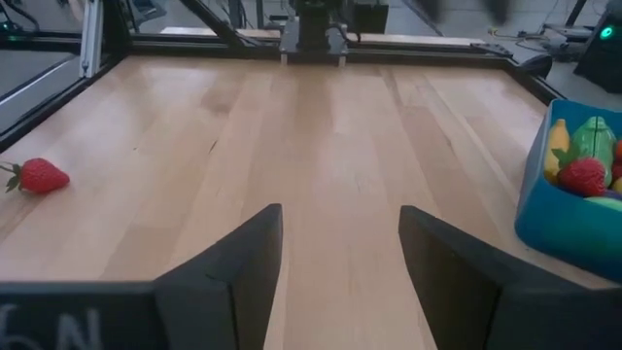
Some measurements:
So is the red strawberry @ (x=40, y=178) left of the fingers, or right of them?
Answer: left
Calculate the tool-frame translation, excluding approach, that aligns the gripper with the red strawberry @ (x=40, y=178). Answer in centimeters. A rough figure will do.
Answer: 27 cm to the left, 5 cm down
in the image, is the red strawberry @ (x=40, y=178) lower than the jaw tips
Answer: no
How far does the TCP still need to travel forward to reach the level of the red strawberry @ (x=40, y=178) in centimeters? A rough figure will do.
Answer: roughly 18 cm
